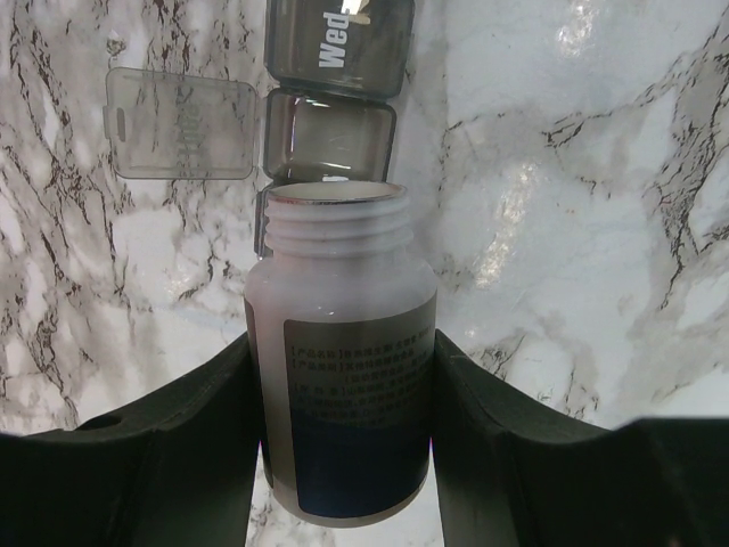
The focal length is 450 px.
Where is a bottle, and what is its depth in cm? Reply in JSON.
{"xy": [342, 342], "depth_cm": 9.6}
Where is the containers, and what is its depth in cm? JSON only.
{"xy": [330, 137], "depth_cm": 13.9}
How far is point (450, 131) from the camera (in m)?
0.15
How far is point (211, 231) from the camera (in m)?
0.17
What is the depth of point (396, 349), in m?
0.10
